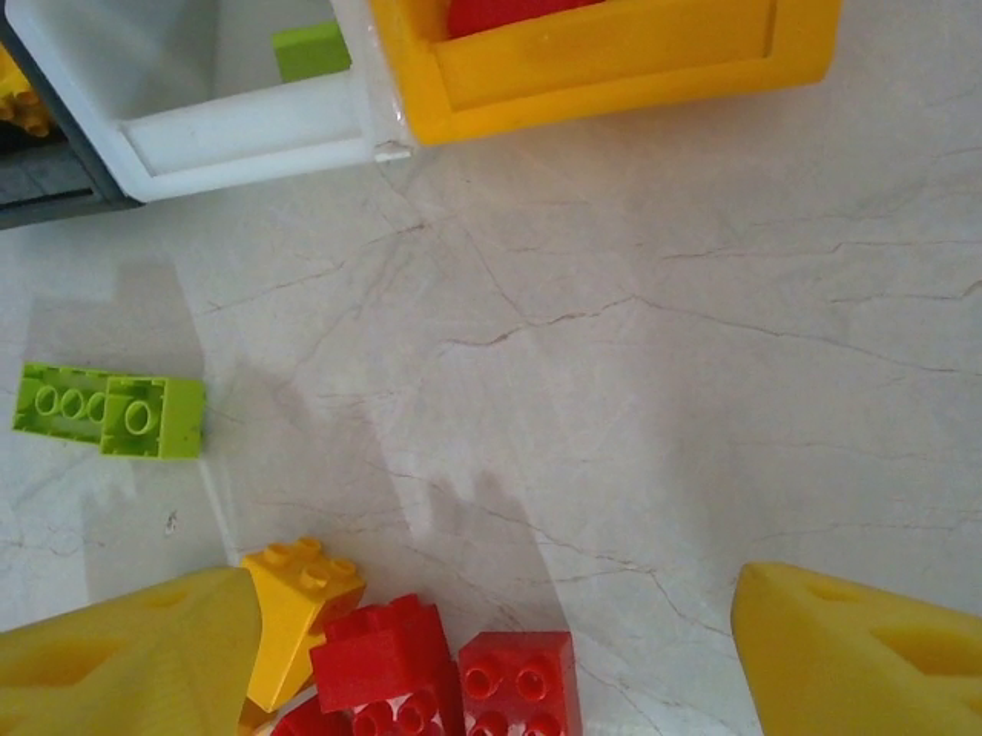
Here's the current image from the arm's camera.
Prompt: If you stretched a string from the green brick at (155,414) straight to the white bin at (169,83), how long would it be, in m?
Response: around 0.133 m

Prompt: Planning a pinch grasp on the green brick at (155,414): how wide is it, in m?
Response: around 0.037 m

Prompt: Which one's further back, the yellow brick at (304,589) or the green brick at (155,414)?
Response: the green brick

